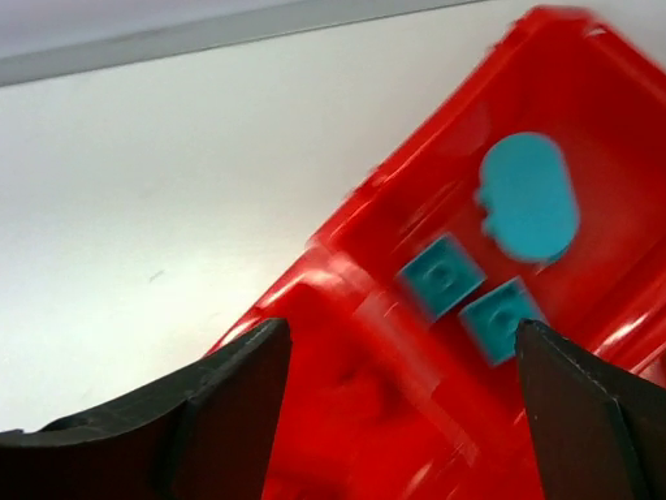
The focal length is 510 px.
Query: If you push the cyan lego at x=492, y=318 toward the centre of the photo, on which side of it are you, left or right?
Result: Right
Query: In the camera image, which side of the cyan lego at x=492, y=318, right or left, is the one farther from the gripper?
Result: Right
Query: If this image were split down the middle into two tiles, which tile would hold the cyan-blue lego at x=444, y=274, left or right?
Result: Right
